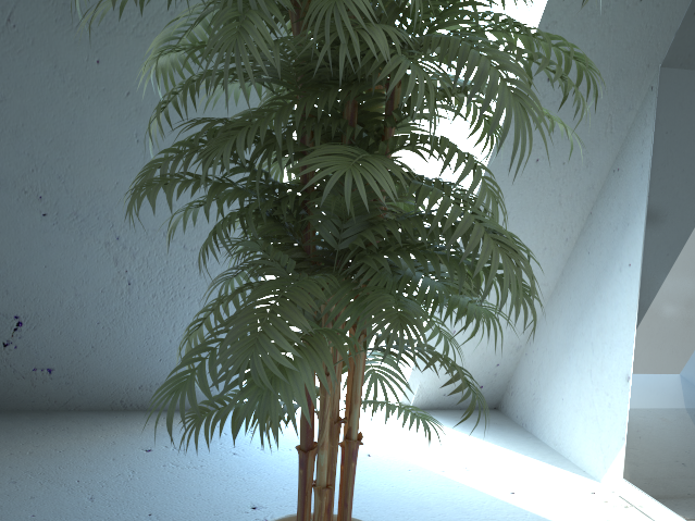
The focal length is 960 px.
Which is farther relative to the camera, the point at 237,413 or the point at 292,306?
the point at 237,413

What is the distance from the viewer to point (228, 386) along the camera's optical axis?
4.85ft

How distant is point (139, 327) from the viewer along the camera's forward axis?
3.41 m

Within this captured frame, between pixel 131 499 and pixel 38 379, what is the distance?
89 centimetres

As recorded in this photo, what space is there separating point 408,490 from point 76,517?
1.00 metres

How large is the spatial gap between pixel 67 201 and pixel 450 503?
1487 mm

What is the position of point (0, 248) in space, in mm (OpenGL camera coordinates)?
(-1094, 39, -3058)

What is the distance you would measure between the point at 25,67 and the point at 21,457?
4.14 ft

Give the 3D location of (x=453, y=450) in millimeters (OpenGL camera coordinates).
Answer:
(377, -679, -3469)

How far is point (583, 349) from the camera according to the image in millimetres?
3367

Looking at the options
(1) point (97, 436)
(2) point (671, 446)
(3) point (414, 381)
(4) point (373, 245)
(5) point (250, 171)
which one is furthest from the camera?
(3) point (414, 381)

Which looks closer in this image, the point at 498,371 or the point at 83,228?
the point at 83,228

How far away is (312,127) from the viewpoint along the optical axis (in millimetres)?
1859

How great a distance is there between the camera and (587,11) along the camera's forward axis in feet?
9.09

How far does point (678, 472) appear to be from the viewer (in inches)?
110

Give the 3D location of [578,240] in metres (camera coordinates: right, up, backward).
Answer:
(0.82, 0.07, -3.43)

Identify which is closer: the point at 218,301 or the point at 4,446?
the point at 218,301

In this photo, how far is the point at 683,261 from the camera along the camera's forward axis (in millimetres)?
2797

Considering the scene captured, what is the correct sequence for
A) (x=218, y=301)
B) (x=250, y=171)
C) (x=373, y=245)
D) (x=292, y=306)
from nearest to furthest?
(x=292, y=306) < (x=373, y=245) < (x=250, y=171) < (x=218, y=301)

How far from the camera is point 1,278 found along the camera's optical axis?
3150mm

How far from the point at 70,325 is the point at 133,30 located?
46.9 inches

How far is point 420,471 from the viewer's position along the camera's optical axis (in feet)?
10.6

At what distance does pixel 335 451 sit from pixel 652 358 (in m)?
1.39
